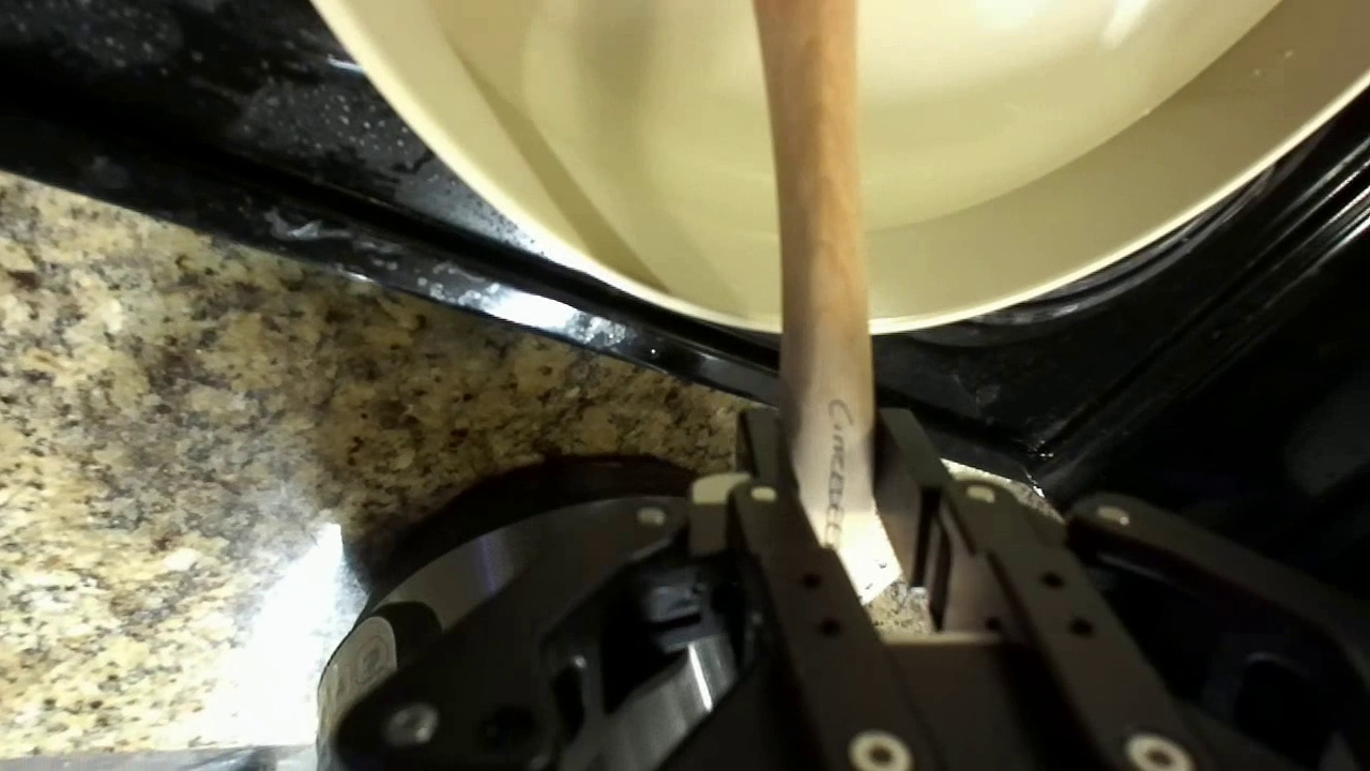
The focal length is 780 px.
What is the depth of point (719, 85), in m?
0.193
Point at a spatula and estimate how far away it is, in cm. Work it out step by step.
Location: (821, 225)
Endpoints: (783, 302), (867, 296)
Size in the image = √((867 − 783)² + (302 − 296)²) = 84 px
Physical size ≈ 1.7 cm
Depth = focal length × physical size / size in the image = 780 × 1.7 / 84 = 15.8 cm
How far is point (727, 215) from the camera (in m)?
0.204
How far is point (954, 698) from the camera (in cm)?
8.7
